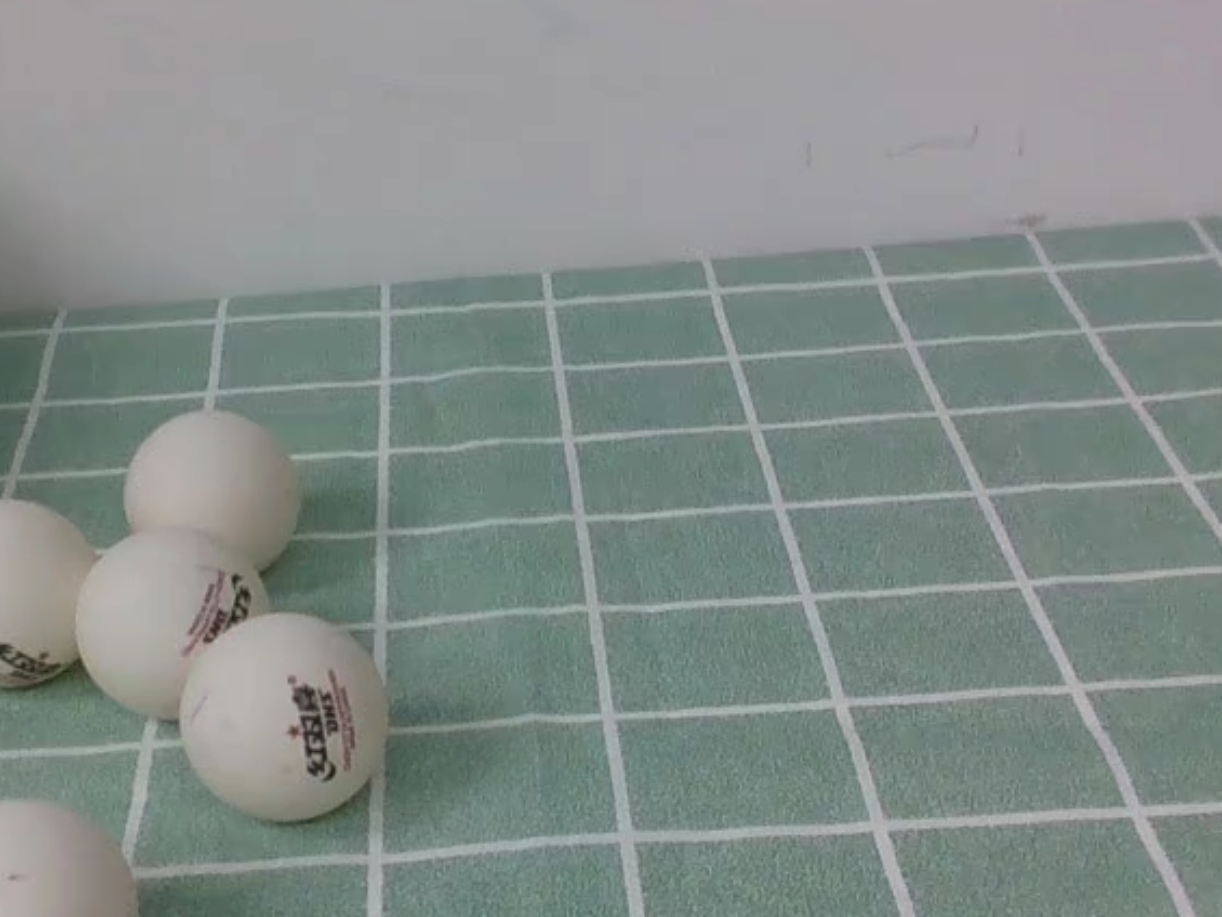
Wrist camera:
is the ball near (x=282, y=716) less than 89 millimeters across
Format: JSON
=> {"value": true}
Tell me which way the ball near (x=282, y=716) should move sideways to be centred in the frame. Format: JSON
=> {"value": "right"}
